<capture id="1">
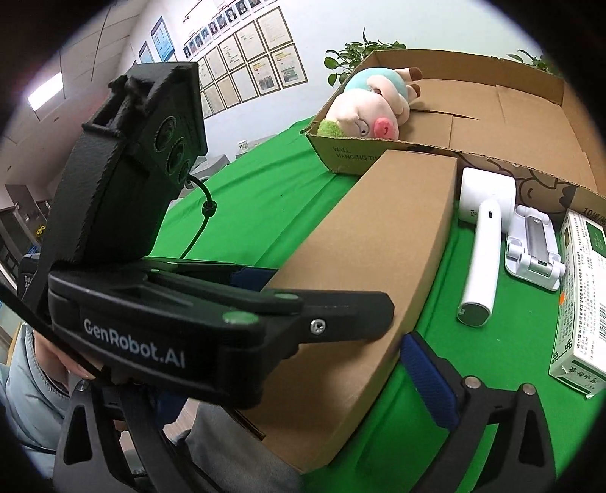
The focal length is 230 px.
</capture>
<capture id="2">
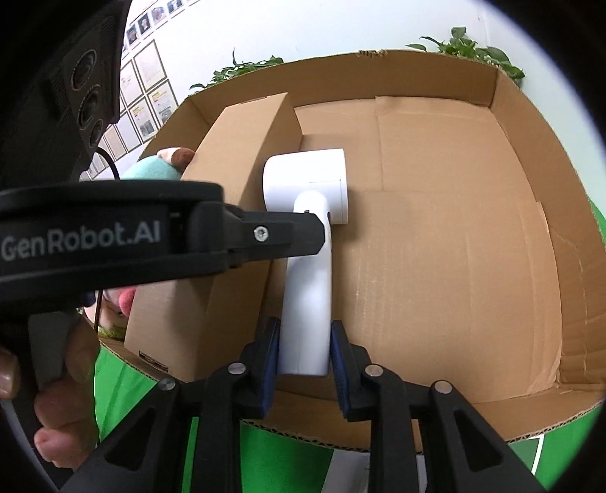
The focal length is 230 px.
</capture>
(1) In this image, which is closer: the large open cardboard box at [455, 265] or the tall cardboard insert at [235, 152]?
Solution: large open cardboard box
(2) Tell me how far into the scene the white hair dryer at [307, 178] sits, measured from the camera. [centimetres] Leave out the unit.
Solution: 15.1
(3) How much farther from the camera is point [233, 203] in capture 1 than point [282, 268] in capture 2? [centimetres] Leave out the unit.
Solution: 19.8
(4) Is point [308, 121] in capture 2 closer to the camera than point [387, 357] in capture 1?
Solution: No.
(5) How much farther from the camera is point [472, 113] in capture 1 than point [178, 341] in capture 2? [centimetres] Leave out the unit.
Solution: 13.5
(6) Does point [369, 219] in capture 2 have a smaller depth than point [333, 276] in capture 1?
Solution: No.
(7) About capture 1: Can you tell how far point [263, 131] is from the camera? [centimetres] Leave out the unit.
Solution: 179.6
